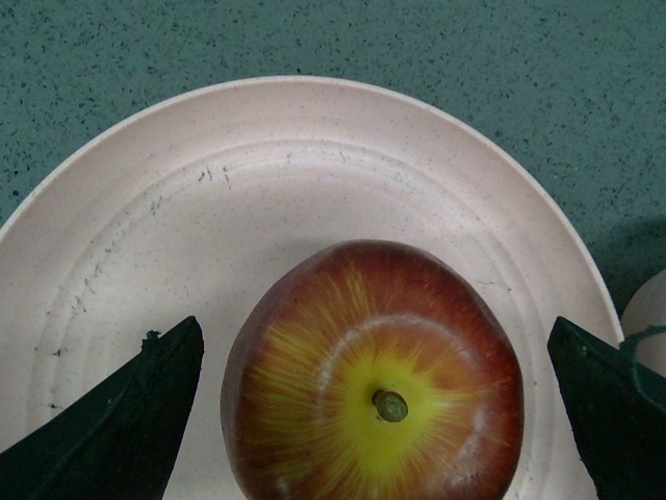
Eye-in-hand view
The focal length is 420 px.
Tell me how far it is between the point at <157, 123> and the point at <433, 418>. Use cm.
Answer:
13.7
Has the point at <300, 214> got more than 10 cm of space between it and the camera? (yes/no)
Answer:
yes
Which is farther from the spot the photo was taken from, the point at <375, 77> or the point at <433, 418>?
Answer:
point at <375, 77>
Tell me which of the point at <415, 79> and the point at <303, 78> is more distant from the lens.
Answer:
point at <415, 79>
What's the camera's distance to the point at <157, 123>? Use cm.
Answer:
15.3
